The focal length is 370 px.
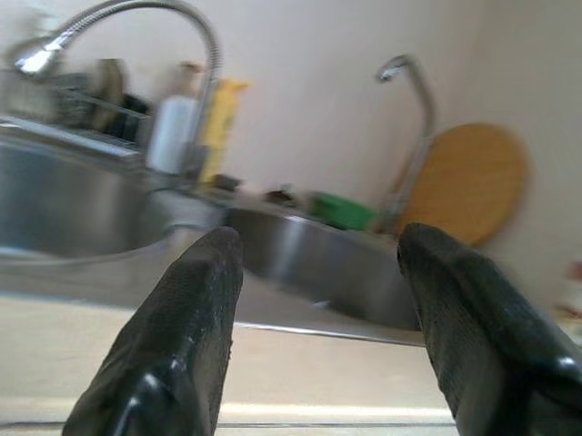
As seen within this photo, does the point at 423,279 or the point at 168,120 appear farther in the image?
the point at 168,120

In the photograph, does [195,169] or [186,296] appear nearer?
[186,296]

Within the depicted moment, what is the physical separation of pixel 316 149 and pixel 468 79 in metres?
0.392

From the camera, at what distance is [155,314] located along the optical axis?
62 millimetres

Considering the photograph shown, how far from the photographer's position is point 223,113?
639 mm

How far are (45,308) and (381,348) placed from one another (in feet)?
0.694

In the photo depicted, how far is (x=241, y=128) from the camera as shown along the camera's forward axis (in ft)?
2.305

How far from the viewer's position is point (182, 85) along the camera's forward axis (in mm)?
614

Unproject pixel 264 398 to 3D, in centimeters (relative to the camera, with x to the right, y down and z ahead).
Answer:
(-1.3, 9.2, 17.9)

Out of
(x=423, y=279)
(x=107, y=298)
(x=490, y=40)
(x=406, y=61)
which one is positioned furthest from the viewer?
(x=490, y=40)

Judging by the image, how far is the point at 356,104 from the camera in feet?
2.585

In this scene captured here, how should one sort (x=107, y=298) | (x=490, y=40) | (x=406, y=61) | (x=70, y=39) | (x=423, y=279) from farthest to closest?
(x=490, y=40) → (x=406, y=61) → (x=70, y=39) → (x=107, y=298) → (x=423, y=279)

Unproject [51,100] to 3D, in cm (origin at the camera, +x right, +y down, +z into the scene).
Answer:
(-36.0, -16.6, 55.1)

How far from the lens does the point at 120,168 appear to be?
56.8 centimetres

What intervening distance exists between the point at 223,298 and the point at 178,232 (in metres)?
0.343

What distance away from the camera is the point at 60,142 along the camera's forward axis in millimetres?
551

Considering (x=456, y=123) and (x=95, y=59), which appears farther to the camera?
(x=456, y=123)

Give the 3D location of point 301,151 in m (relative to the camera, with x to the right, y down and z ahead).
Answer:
(0.021, -0.125, 0.769)

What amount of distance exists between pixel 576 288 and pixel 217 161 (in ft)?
1.846

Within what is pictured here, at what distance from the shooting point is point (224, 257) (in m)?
0.081

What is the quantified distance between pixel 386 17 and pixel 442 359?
849 mm

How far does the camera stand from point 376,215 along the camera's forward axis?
32.42 inches

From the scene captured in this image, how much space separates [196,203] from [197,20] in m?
0.249
